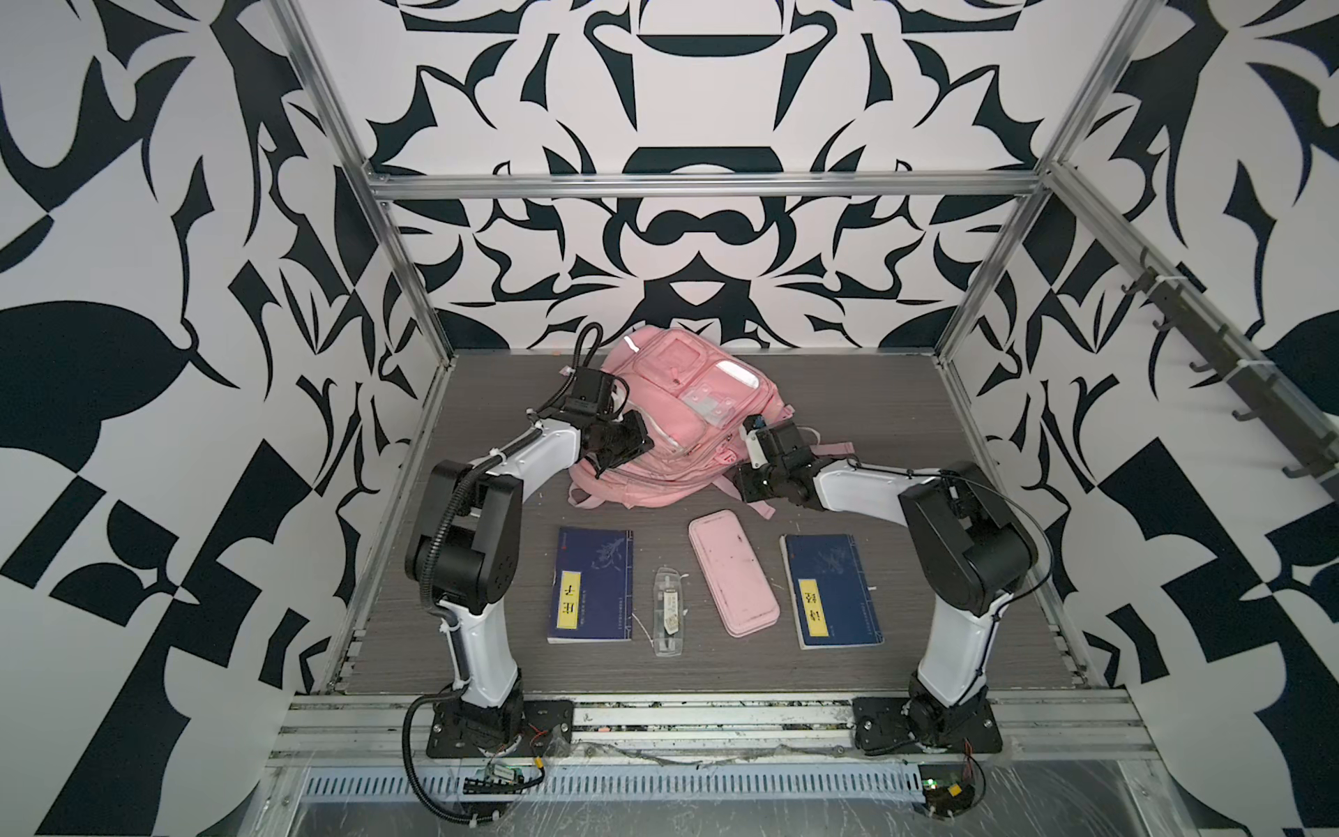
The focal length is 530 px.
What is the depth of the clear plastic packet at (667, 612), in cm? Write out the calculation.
Opposite edges: (667, 565), (667, 658)
Real size ≈ 14.3 cm
Apparent size = 658 - 565 = 93 px
Depth = focal length · real size / apparent size = 530 · 14.3 / 93 = 81.5 cm
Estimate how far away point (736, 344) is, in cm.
126.2
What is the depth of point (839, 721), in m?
0.770
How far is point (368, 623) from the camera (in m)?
0.859
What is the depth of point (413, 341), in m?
1.149
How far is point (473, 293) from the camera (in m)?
1.162
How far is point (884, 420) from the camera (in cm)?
112.5
